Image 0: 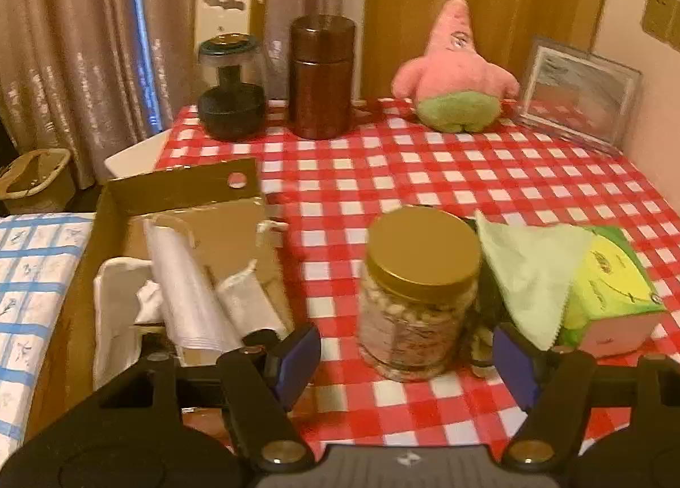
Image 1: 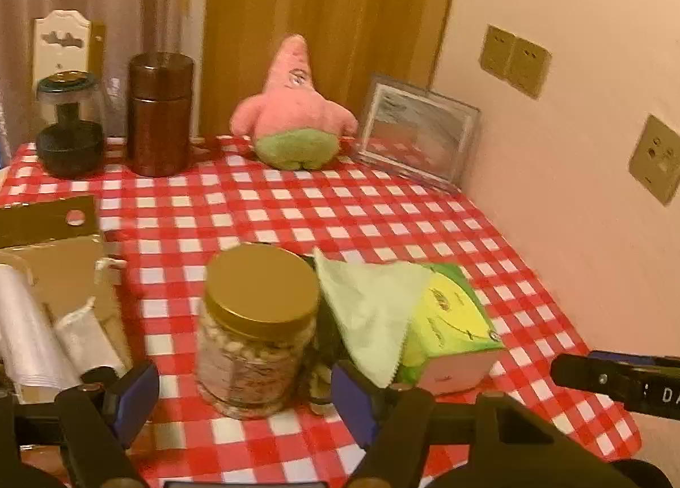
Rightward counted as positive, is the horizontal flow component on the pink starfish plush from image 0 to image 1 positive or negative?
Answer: Negative
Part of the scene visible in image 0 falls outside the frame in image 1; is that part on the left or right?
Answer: Left
